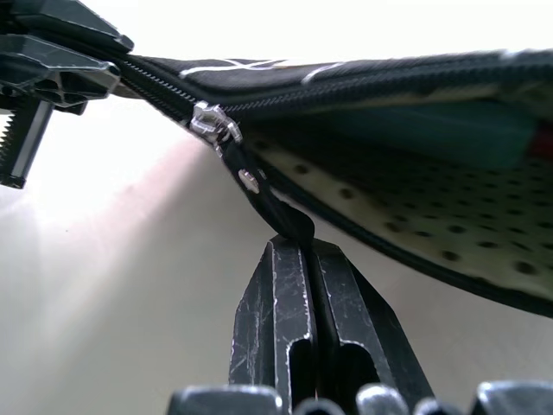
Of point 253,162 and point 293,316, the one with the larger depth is point 253,162.
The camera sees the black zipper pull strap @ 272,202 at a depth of 0.08 metres.
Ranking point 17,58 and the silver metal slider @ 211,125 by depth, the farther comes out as point 17,58.
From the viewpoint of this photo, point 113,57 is 0.12 metres away.
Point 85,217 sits 0.20 metres from the camera.
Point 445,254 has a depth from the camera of 0.08 metres.
